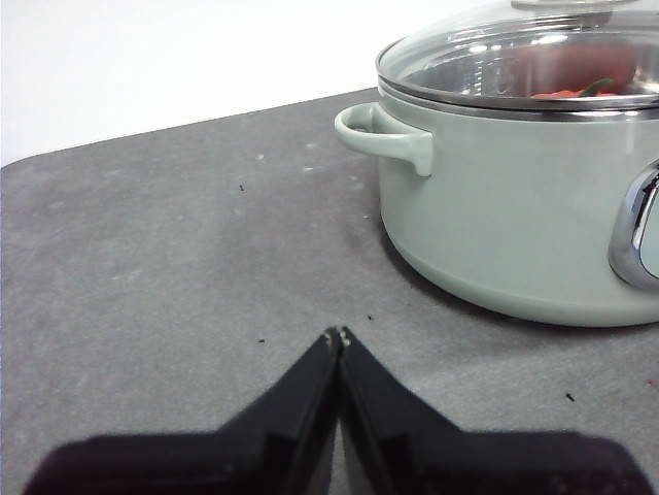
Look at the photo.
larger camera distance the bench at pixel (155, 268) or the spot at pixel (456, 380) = the bench at pixel (155, 268)
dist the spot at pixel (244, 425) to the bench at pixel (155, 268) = 34.6 centimeters
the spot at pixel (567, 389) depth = 24.6 centimeters
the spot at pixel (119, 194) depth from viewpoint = 54.0 centimeters
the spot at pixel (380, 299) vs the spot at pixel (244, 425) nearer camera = the spot at pixel (244, 425)
